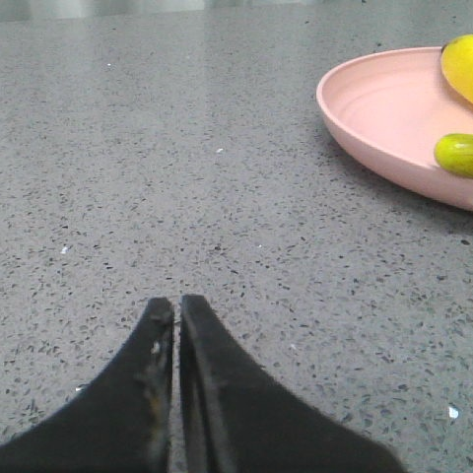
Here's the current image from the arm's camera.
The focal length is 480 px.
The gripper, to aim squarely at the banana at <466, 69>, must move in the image up.
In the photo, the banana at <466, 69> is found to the right of the gripper.
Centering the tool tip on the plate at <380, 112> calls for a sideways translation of 138 mm to the right.
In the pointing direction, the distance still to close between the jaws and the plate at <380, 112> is 221 mm.
